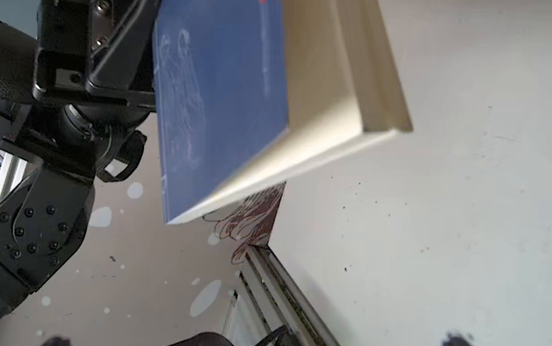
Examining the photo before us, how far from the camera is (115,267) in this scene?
2.284 ft

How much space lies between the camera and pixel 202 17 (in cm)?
15.5

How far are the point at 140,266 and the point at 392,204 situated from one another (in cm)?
43.0

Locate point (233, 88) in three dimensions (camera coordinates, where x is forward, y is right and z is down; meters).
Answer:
(0.131, -0.012, -0.024)

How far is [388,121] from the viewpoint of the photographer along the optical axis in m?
0.103

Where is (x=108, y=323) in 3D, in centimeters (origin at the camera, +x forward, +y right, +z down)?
(71.1, -25.4, 20.4)

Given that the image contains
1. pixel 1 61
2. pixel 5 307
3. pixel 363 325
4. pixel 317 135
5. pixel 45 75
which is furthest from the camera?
pixel 363 325

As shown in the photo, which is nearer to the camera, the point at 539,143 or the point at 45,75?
the point at 45,75

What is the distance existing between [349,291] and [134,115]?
280mm

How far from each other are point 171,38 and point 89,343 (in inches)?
25.05

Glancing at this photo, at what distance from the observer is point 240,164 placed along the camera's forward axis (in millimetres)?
128

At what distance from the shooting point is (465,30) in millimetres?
381

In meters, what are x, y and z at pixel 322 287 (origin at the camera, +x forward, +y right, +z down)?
(0.514, 0.048, 0.110)

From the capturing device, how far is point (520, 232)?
302 millimetres

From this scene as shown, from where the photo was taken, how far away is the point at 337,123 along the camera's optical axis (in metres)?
0.105

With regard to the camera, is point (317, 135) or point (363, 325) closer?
point (317, 135)

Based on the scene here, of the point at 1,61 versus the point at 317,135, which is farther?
the point at 1,61

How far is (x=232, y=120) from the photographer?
0.132 metres

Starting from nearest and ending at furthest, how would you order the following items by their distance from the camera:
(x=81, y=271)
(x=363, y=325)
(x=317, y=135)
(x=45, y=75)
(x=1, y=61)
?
1. (x=317, y=135)
2. (x=45, y=75)
3. (x=1, y=61)
4. (x=363, y=325)
5. (x=81, y=271)

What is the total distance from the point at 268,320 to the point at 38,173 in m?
0.389

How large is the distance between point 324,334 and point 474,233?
21.3cm

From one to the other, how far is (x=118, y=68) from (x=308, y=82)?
0.477 feet

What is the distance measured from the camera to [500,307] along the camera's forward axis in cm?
30.7
